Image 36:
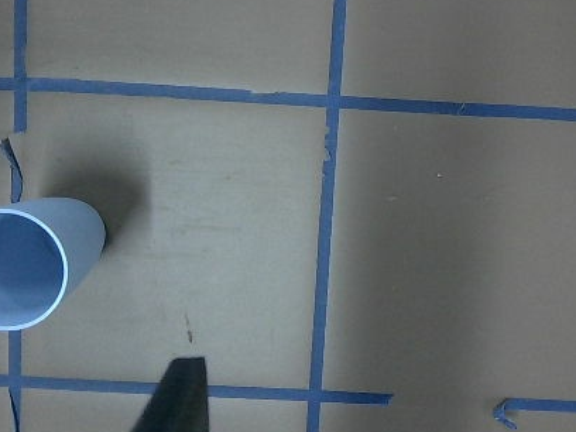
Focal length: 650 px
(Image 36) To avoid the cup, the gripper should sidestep right.
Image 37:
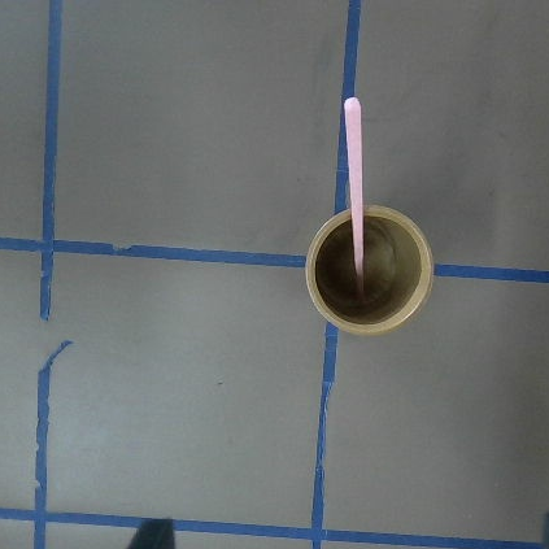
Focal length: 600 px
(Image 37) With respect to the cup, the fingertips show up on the left side of the frame.
